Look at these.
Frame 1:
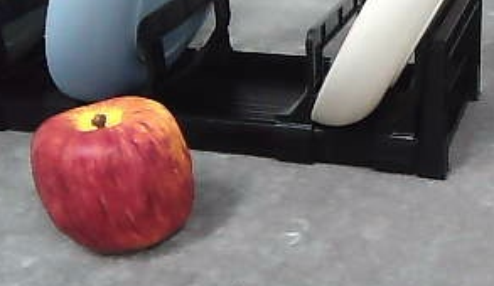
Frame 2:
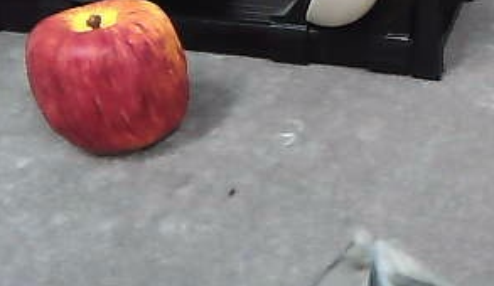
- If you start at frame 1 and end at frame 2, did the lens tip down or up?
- Down.
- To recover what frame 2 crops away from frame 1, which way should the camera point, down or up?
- Up.
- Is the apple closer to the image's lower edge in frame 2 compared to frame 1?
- No.
